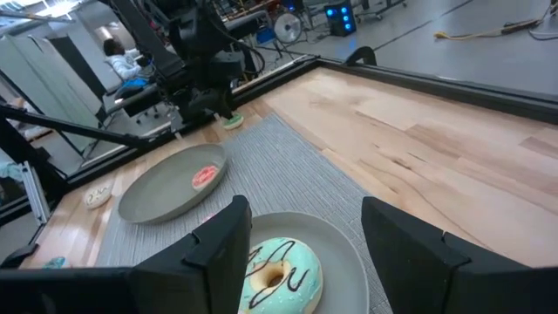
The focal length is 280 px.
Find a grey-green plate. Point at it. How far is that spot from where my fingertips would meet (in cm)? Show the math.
Where the fingertips would meet: pixel (307, 207), depth ≈ 10.9 cm
Grey-green plate: pixel (161, 196), depth ≈ 47.1 cm
Forward = object depth - fingertip depth = 47.1 - 10.9 = 36.2 cm
Right of the fingertips ≈ -20.8 cm
Down from the fingertips ≈ 4.5 cm
Distance = √(forward² + right² + down²) = √(36.2² + (-20.8)² + 4.5²) = 42.0 cm
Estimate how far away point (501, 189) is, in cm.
26.4
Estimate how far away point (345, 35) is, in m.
4.197
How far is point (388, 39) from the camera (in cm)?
341.3
